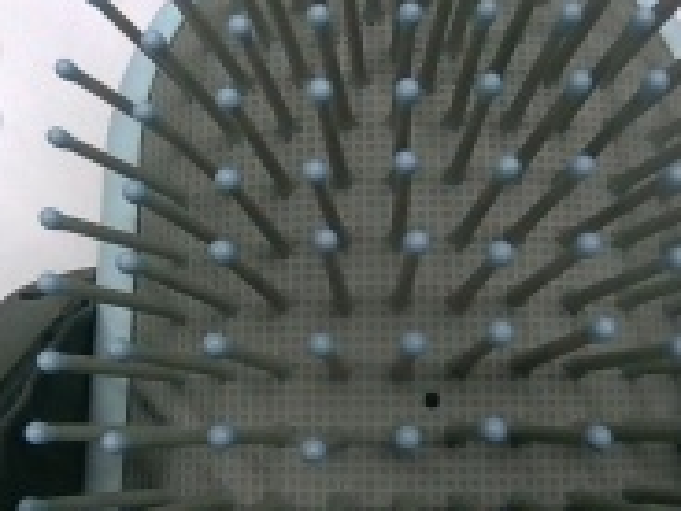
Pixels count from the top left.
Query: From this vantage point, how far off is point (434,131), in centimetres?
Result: 8.6 centimetres
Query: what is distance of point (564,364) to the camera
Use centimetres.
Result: 8.0 centimetres
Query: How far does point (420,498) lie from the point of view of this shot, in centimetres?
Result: 7.5 centimetres
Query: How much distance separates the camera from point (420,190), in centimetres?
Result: 8.5 centimetres
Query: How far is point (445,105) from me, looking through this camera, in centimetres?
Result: 8.7 centimetres
